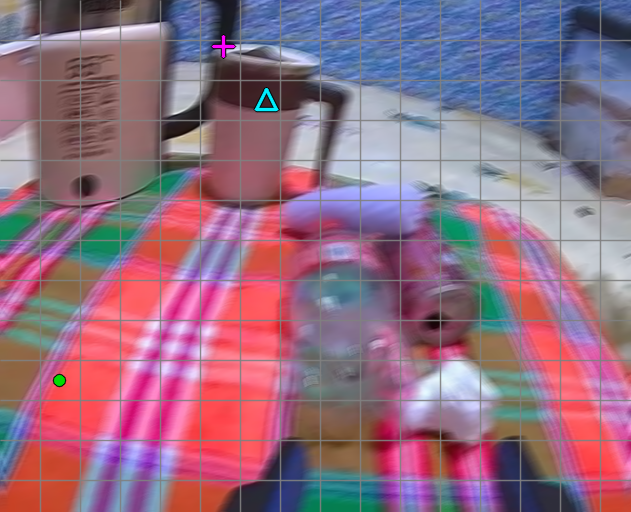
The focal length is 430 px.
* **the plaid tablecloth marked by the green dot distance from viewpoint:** 194mm
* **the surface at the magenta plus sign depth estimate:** 370mm
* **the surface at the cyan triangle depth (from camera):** 333mm
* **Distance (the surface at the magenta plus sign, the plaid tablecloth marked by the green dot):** 316mm
